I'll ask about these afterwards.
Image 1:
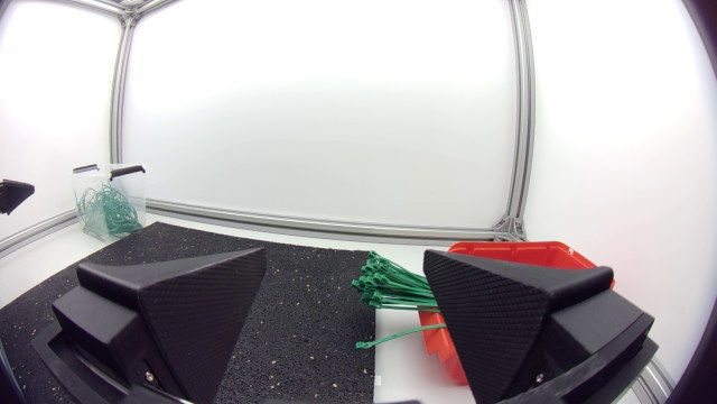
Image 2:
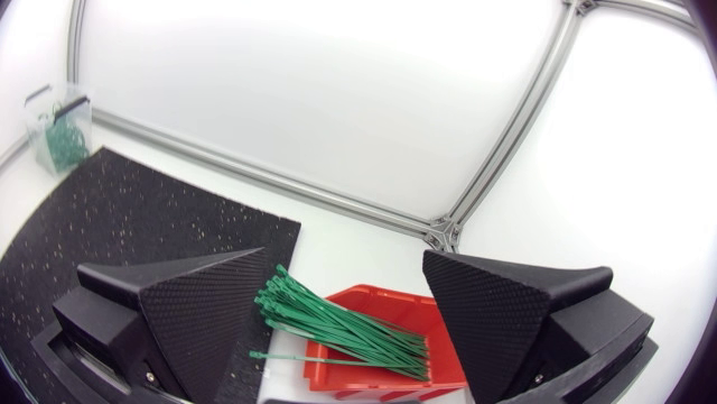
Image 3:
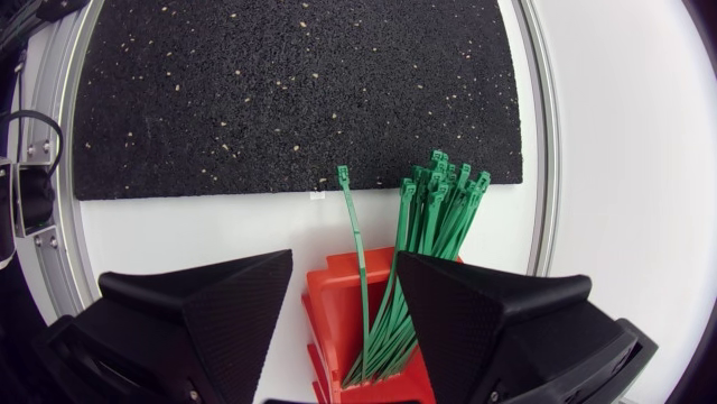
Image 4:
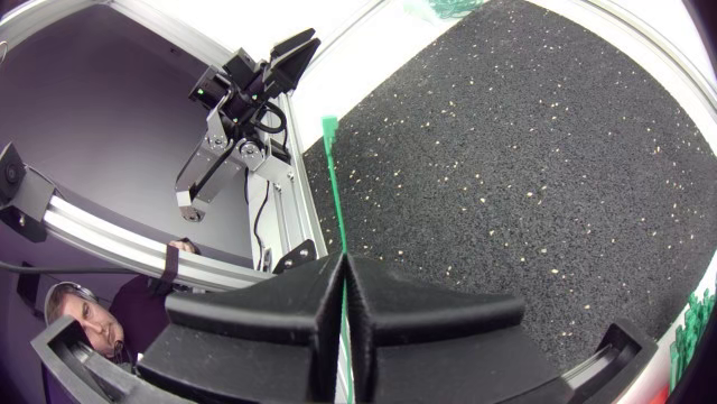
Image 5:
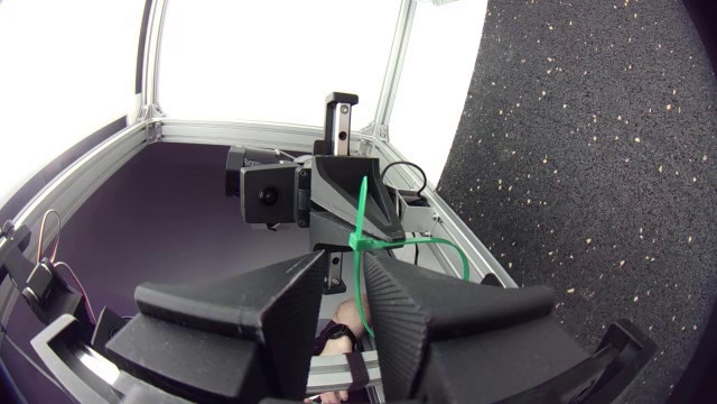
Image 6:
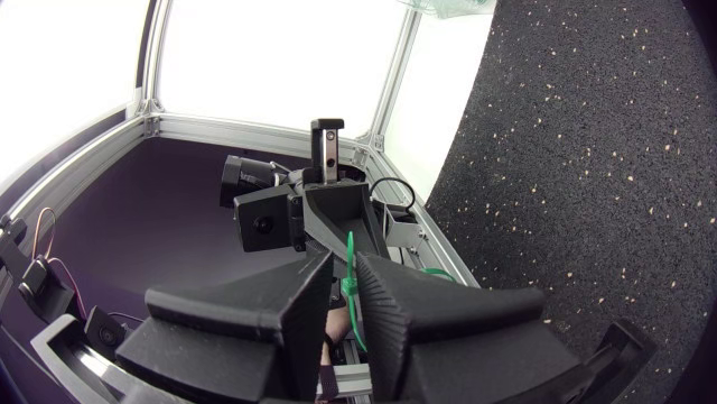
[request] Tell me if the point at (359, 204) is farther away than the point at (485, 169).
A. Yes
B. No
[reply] B. No
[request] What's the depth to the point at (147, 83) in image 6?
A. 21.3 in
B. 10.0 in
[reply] A. 21.3 in
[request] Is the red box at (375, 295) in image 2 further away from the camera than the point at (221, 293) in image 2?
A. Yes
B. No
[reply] A. Yes
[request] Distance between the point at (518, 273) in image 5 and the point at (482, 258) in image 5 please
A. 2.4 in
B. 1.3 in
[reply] A. 2.4 in
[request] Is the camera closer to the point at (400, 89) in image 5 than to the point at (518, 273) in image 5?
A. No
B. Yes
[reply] A. No
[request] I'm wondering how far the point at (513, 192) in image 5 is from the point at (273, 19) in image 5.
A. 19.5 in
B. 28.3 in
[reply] B. 28.3 in
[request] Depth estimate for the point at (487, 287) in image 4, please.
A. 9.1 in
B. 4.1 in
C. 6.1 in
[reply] A. 9.1 in
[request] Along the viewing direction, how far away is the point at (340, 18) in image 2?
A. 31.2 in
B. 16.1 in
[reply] B. 16.1 in
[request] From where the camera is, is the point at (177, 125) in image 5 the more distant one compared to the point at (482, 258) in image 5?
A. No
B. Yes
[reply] B. Yes
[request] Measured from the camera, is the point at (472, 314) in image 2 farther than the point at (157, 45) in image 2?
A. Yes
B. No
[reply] B. No
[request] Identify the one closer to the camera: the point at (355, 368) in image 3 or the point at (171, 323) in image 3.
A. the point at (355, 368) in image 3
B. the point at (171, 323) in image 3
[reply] B. the point at (171, 323) in image 3
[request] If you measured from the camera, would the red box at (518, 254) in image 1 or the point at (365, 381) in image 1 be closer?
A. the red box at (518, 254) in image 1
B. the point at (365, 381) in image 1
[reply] B. the point at (365, 381) in image 1
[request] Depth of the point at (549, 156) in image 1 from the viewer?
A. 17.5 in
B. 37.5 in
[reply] A. 17.5 in
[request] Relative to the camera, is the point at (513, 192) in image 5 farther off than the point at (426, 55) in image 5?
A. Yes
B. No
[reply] B. No
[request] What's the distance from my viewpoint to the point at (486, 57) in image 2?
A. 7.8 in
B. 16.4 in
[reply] B. 16.4 in
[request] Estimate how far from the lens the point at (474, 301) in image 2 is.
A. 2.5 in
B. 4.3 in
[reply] A. 2.5 in
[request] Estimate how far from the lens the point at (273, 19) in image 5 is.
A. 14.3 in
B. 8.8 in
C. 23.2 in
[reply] C. 23.2 in
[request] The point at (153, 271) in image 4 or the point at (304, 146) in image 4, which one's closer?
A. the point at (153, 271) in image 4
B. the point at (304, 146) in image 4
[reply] A. the point at (153, 271) in image 4
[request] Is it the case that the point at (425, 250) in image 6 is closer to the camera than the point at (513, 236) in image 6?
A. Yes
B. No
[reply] B. No
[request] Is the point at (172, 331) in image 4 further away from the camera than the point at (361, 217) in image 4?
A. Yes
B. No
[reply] B. No
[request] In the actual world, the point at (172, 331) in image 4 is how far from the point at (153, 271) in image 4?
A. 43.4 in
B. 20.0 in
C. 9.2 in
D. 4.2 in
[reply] C. 9.2 in
